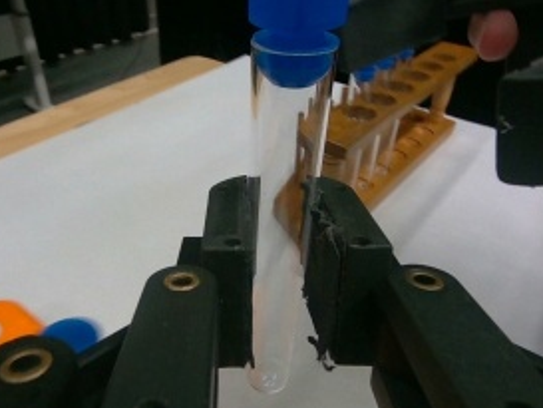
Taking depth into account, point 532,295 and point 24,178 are 38.4 centimetres apart.
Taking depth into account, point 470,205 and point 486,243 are 4.6 centimetres apart.
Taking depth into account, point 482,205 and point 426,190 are 4.4 centimetres apart.
